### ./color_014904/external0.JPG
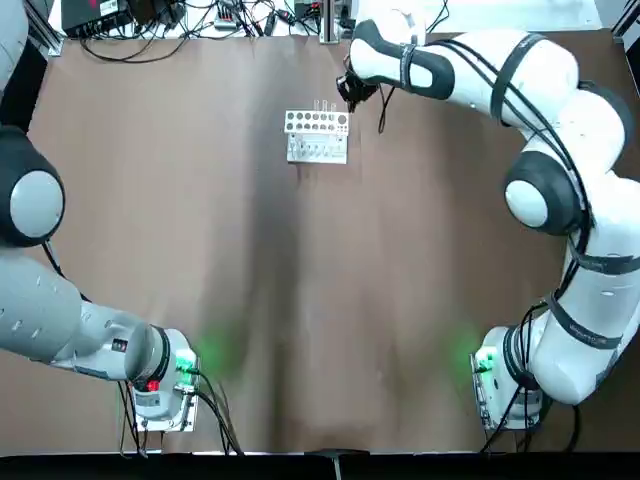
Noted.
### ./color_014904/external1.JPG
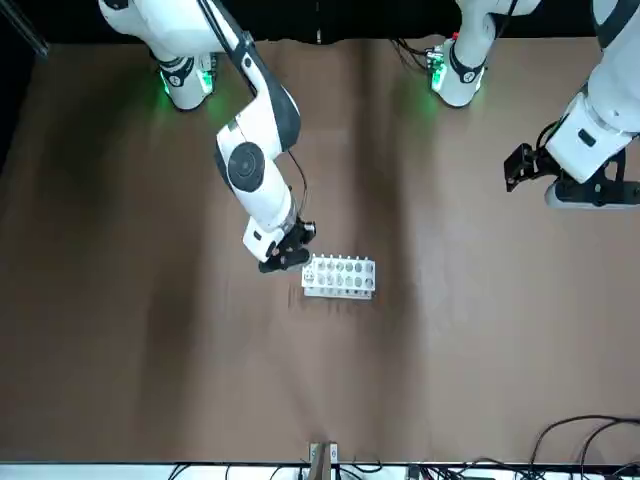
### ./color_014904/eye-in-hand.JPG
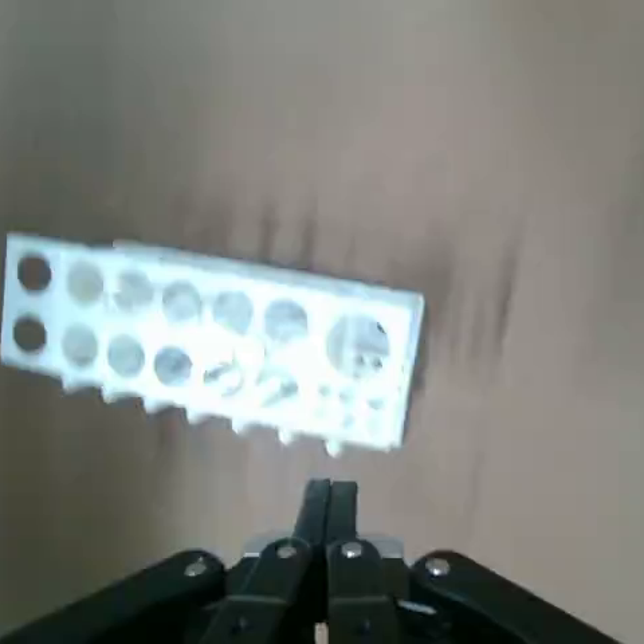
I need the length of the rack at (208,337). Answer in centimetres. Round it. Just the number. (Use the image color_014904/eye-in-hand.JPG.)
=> 24
